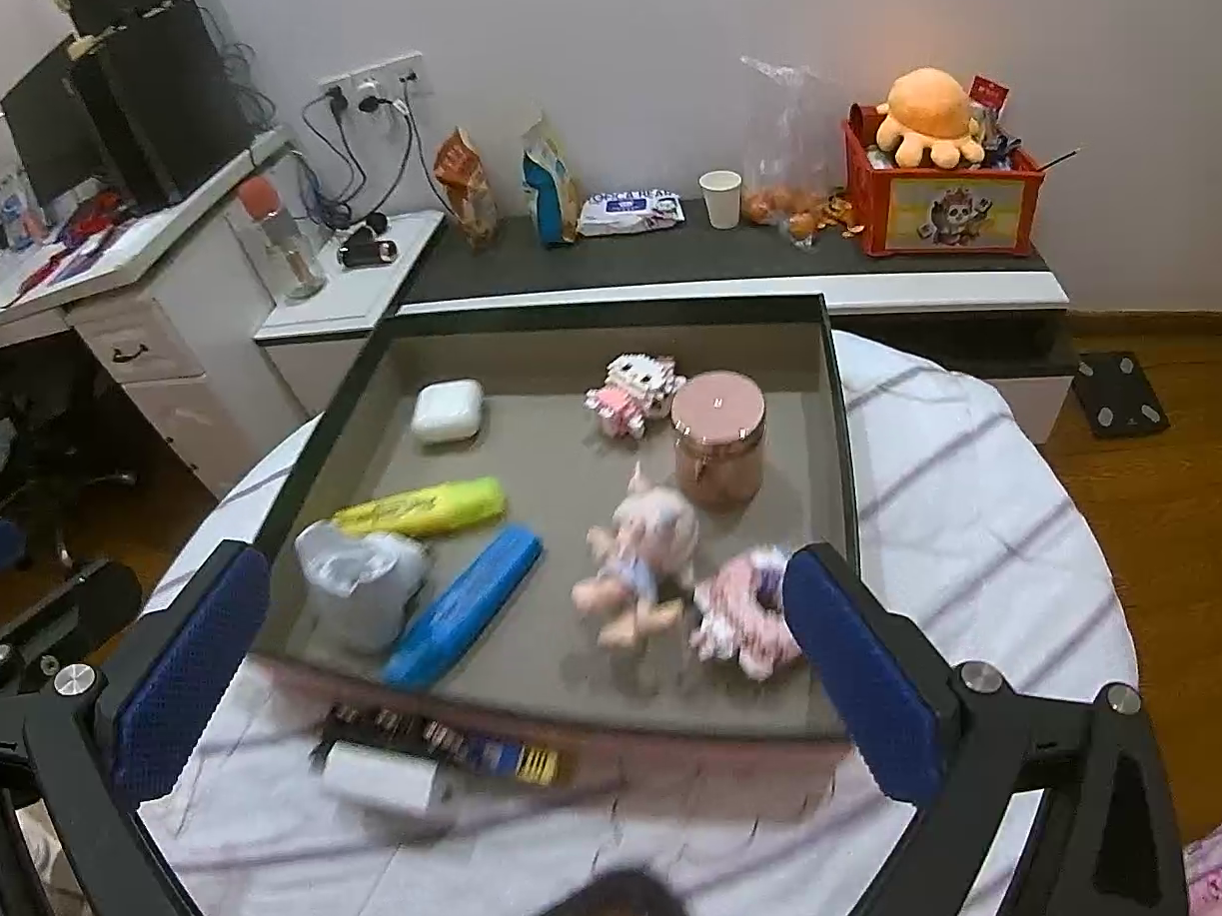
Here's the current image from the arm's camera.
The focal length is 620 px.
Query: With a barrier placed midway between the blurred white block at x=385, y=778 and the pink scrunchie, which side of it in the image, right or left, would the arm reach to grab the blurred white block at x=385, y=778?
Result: Left
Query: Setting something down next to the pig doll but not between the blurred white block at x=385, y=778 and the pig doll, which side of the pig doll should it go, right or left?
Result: Right
